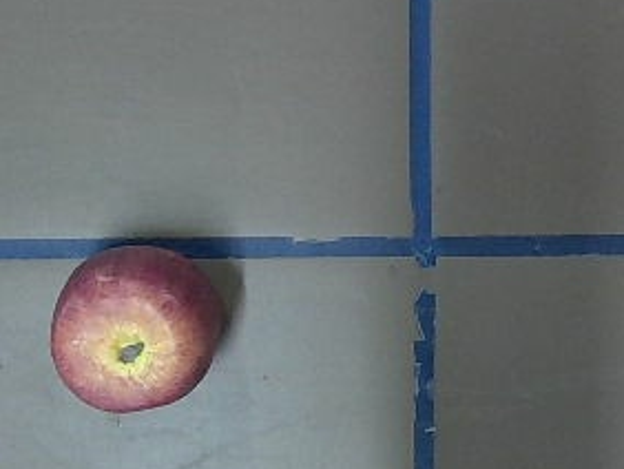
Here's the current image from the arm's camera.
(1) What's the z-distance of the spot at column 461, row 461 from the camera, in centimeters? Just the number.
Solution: 50.9
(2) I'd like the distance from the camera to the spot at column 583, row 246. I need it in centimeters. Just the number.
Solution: 49.1
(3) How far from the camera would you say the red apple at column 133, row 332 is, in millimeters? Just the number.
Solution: 446
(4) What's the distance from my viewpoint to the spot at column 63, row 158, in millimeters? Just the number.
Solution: 494
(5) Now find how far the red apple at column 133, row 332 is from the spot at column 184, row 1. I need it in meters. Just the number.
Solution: 0.155
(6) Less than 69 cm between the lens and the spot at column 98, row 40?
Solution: yes
